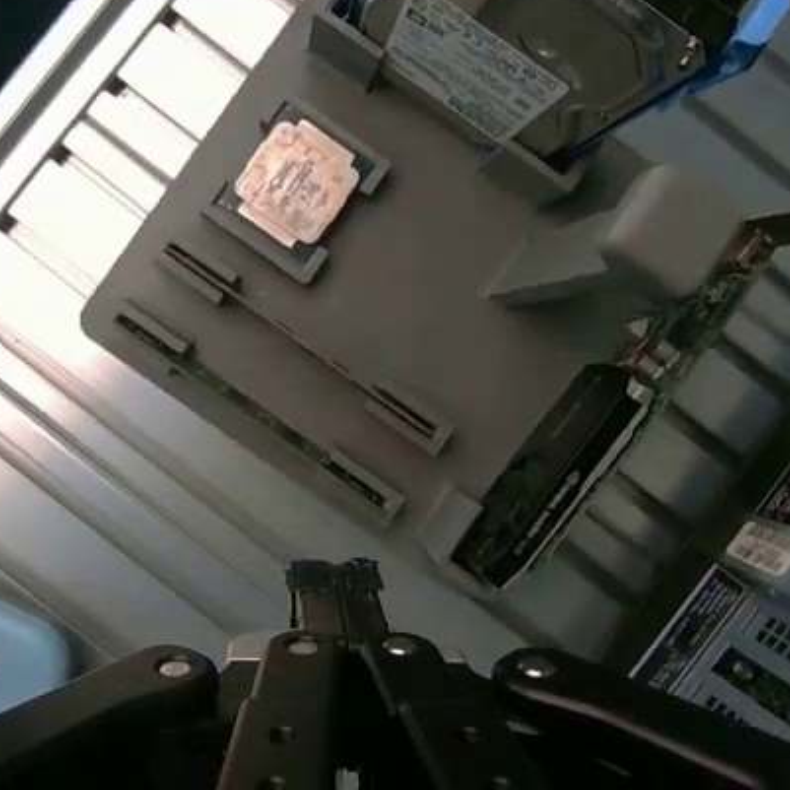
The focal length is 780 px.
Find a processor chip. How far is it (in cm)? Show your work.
Pixel: (296, 184)
Opposite edges: (263, 229), (329, 136)
Size in the image = √((329 - 263)² + (229 - 136)²) = 114 px
Physical size ≈ 4.9 cm
Distance from the camera = focal length · physical size / size in the image = 780 · 4.9 / 114 = 33.5 cm
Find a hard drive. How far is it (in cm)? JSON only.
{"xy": [536, 12], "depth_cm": 22.6}
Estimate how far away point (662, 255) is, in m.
0.209
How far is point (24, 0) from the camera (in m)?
1.143
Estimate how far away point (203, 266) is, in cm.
32.1
